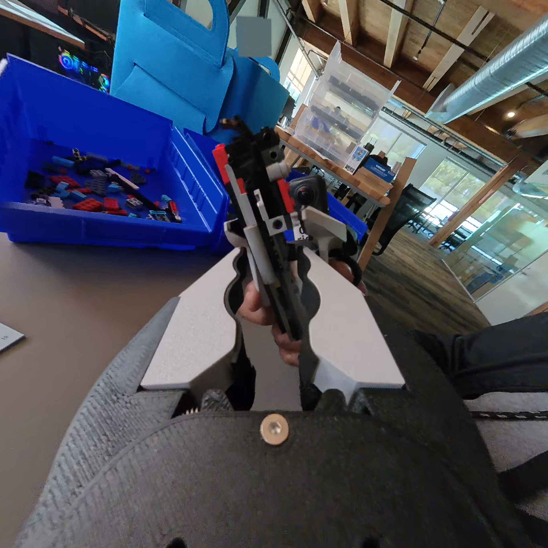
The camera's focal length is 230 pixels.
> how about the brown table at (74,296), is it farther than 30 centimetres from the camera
no
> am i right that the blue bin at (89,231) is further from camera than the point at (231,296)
yes
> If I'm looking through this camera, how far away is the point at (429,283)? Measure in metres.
4.113 metres
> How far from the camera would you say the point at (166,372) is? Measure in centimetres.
6.6 centimetres
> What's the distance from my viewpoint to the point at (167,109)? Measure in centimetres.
50.0 centimetres
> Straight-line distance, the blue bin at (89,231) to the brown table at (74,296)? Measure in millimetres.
69 millimetres
